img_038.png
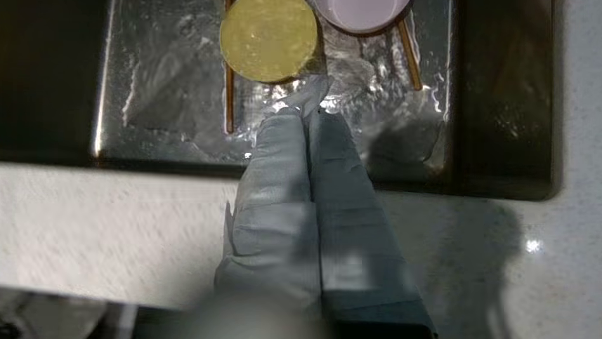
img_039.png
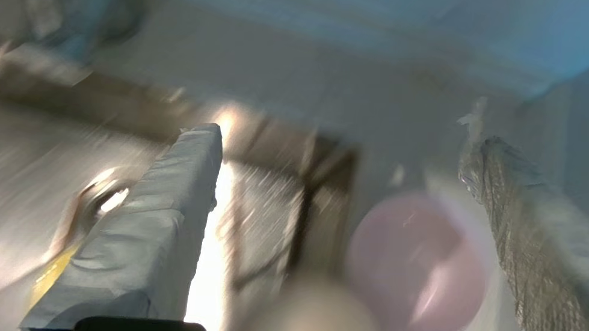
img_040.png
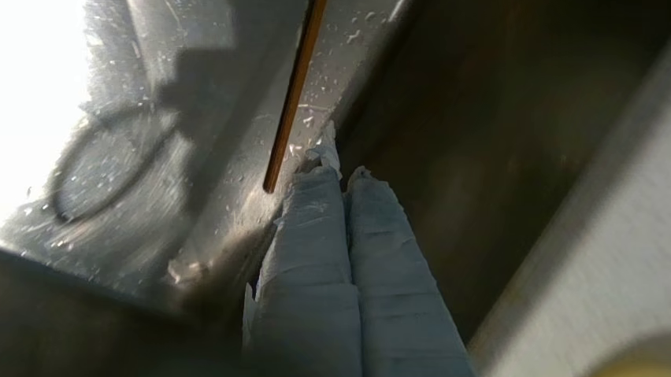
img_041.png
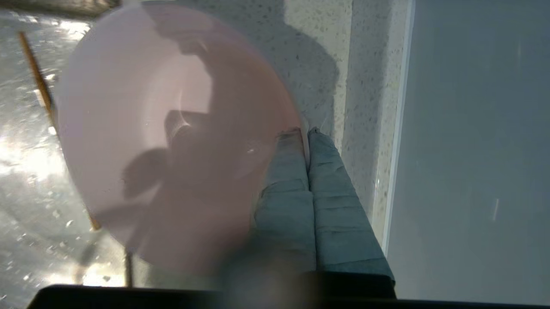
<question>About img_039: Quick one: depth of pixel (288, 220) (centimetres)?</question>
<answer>55.9</answer>
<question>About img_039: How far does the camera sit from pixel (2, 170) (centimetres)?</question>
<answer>54.1</answer>
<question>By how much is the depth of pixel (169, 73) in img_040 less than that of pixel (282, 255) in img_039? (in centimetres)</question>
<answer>21.8</answer>
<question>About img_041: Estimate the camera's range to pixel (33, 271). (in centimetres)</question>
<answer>34.0</answer>
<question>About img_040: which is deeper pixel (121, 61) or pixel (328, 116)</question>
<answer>pixel (328, 116)</answer>
